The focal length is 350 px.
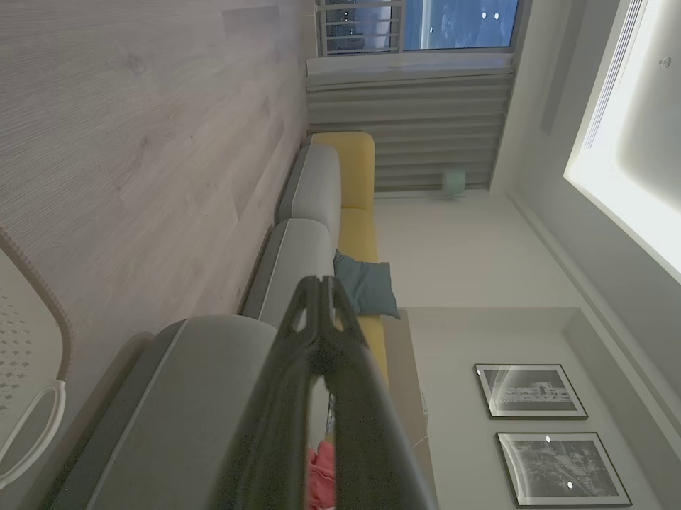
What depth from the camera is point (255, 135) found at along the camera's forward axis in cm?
167.8

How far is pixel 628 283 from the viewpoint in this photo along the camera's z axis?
8.666ft

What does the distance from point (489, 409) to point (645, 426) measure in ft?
2.926

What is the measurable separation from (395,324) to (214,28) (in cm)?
200.6

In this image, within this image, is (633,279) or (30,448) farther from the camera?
(633,279)

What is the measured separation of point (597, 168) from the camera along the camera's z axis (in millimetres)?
3100

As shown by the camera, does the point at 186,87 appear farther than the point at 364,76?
No

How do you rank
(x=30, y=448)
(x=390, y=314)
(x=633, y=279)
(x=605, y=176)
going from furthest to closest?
(x=605, y=176)
(x=633, y=279)
(x=390, y=314)
(x=30, y=448)

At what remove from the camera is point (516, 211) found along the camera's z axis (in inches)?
155.78

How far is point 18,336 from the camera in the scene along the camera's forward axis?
38.2cm

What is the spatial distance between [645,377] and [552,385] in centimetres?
54.8

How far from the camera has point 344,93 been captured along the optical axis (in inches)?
138.25

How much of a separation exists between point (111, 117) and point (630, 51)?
3607 mm

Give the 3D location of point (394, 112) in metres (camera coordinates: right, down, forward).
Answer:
(0.563, -1.523, 3.675)

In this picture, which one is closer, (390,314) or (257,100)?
(257,100)

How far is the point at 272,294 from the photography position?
1439mm

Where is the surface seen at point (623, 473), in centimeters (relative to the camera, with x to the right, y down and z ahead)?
(165.9, 128.5, 203.2)

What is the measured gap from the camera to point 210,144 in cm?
116.0

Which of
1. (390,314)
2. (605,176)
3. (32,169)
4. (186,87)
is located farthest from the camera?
(605,176)

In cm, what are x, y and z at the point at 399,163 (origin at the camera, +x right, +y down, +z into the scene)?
(67.1, -106.2, 404.6)

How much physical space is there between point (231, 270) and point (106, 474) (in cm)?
91.8

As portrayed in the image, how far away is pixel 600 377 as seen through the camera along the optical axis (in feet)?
8.079

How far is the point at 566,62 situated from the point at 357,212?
2551mm
